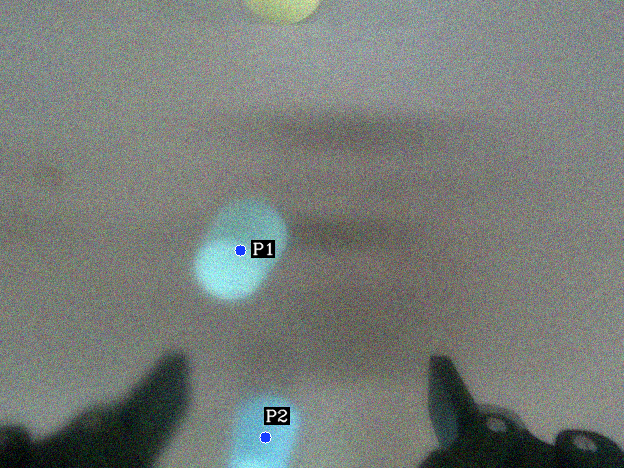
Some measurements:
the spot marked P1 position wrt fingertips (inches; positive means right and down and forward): [-2.6, -0.5, +6.5]
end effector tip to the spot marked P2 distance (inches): 13.4
